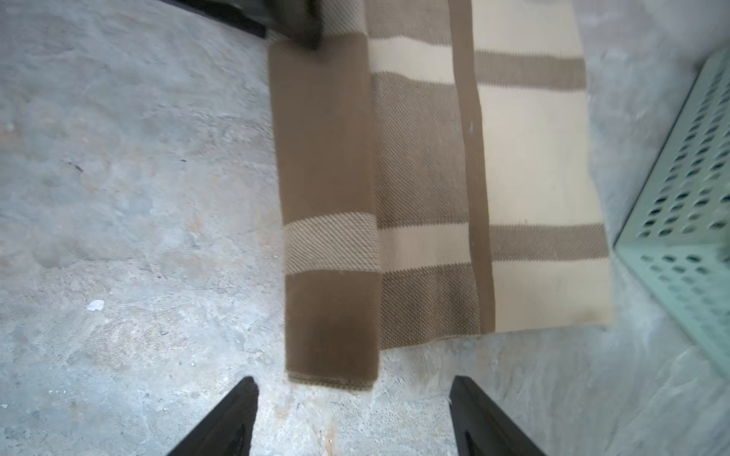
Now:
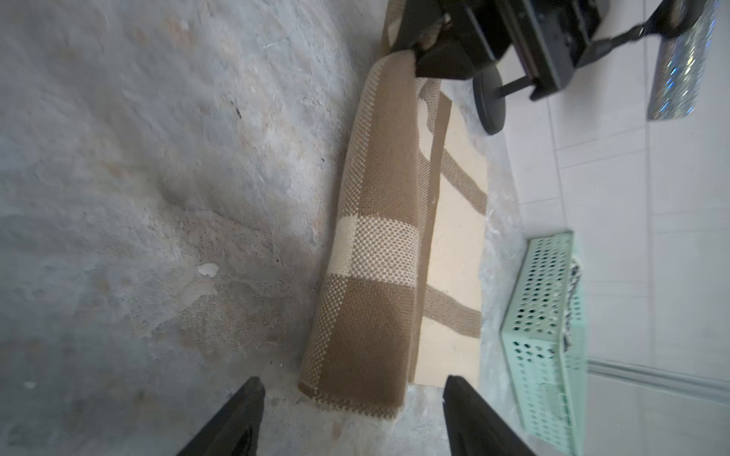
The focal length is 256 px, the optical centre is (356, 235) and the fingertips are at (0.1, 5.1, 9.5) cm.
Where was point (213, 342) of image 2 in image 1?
[118, 358]
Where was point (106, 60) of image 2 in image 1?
out of view
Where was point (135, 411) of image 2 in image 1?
[74, 414]
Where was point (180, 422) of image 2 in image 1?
[109, 418]
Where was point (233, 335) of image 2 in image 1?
[135, 349]
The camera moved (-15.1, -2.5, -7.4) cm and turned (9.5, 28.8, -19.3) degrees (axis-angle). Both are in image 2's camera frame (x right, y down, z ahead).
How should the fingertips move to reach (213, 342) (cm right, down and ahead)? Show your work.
Match in image 1: (118, 358)
Lens distortion: small
Corrected for the turn = (118, 358) rotated by (-9.5, -28.8, 19.3) degrees = (-699, 379)
Shift in x = -699 - 213 = -912 px
Pixels from centre = -699 - 356 = -1055 px
Depth = (focal length * move right - pixels from centre * move ahead) / shift = (256 * (-15.1) - (-1055) * (-7.4)) / (-912) = (-3865.6 - 7807) / (-912) = -11672.6 / (-912) = 12.8 cm
Right of the camera ~ -7.2 cm
Down from the camera ~ 5.0 cm
Offset = (right, down, depth) - fingertips = (-7.2, 5.0, 12.8) - (0.1, 5.1, 9.5) = (-7.3, -0.1, 3.3) cm
Is that point where the fingertips would close? no
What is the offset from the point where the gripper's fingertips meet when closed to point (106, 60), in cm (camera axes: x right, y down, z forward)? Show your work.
Match in image 1: out of view, so can't triangulate
Estimated depth ~ 10.9 cm
Right of the camera ~ -10.7 cm
Down from the camera ~ -7.0 cm
Offset = (right, down, depth) - fingertips = (-10.7, -7.0, 10.9) - (0.1, 5.1, 9.5) = (-10.8, -12.1, 1.4) cm
Is that point where the fingertips would close? no
